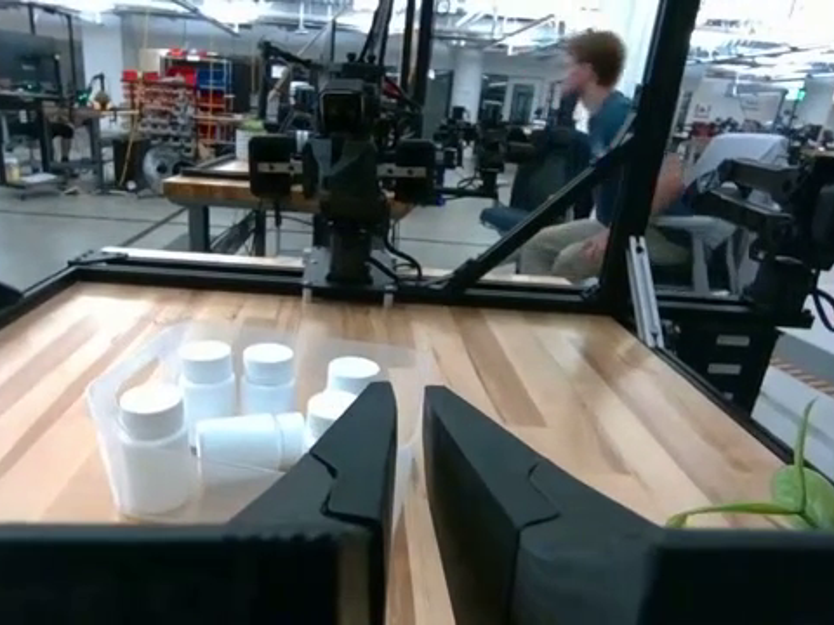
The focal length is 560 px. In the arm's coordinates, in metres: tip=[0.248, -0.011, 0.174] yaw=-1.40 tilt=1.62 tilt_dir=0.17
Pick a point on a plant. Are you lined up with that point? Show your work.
Plant: pixel (808, 511)
Where the gripper would land if lowered vertically: below the picture
Offset right in the picture ≈ 0.303 m
Offset up in the picture ≈ 0.222 m
Picture right, in the arm's axes = (cos(yaw), sin(yaw)) = (cos(-1.40), sin(-1.40)) = (0.170, -0.985)
Picture up, in the arm's axes = (-sin(yaw), cos(yaw)) = (0.985, 0.170)
Move = offset right * picture right + offset up * picture up = 0.303 * (0.170, -0.985) + 0.222 * (0.985, 0.170) = (0.270, -0.261) m
Goal = tip + move = (0.248, -0.011) + (0.270, -0.261) = (0.518, -0.272) m
Length of the move = sqrt(0.270^2 + (-0.261)^2) = 0.376 m
Lined up (within 0.02 m)? 0.376 >= 0.02, so no
